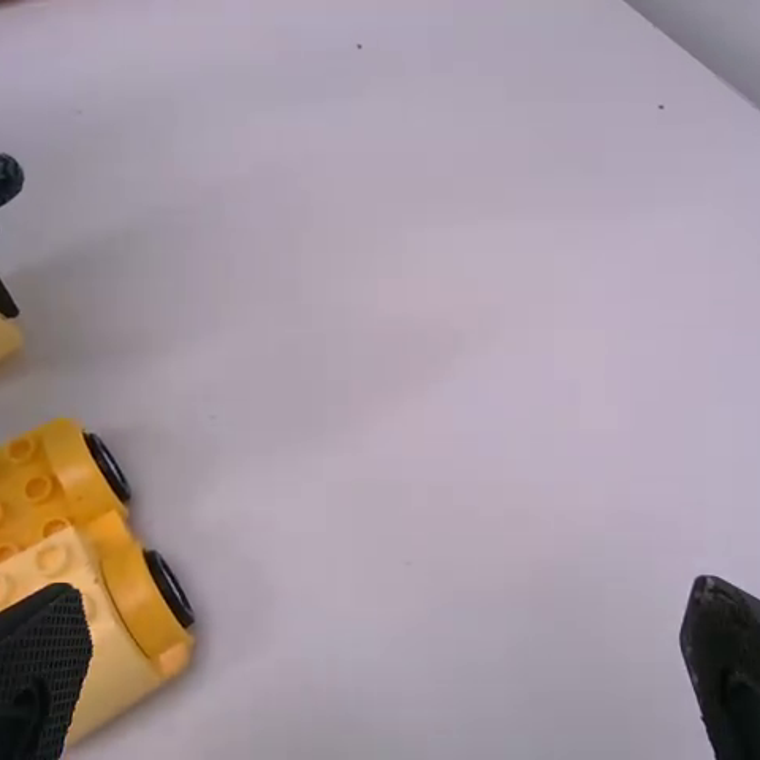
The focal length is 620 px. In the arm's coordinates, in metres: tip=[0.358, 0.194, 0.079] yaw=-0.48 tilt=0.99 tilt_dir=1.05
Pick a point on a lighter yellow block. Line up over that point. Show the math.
Lighter yellow block: pixel (121, 678)
Where the gripper would land: (359, 687)
Gap right in the picture: about -0.066 m
Gap up in the picture: about -0.001 m
Picture right, in the arm's axes = (cos(yaw), sin(yaw)) = (cos(-0.48), sin(-0.48)) = (0.887, -0.462)
Picture up, in the arm's axes = (-sin(yaw), cos(yaw)) = (0.462, 0.887)
Move = gap right * picture right + gap up * picture up = -0.066 * (0.887, -0.462) + (-0.001) * (0.462, 0.887) = (-0.059, 0.030) m
New position = tip + move = (0.358, 0.194) + (-0.059, 0.030) = (0.299, 0.224) m
Length of the move = sqrt((-0.059)^2 + 0.030^2) = 0.066 m
Already lined up (within 0.02 m)? 0.066 >= 0.02, so no
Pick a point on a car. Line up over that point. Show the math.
Car: pixel (22, 515)
Where the gripper would land: (359, 687)
Gap right in the picture: about -0.108 m
Gap up in the picture: about 0.047 m
Picture right, in the arm's axes = (cos(yaw), sin(yaw)) = (cos(-0.48), sin(-0.48)) = (0.887, -0.462)
Picture up, in the arm's axes = (-sin(yaw), cos(yaw)) = (0.462, 0.887)
Move = gap right * picture right + gap up * picture up = -0.108 * (0.887, -0.462) + 0.047 * (0.462, 0.887) = (-0.074, 0.092) m
New position = tip + move = (0.358, 0.194) + (-0.074, 0.092) = (0.284, 0.286) m
Length of the move = sqrt((-0.074)^2 + 0.092^2) = 0.118 m
Already lined up (within 0.02 m)? 0.118 >= 0.02, so no
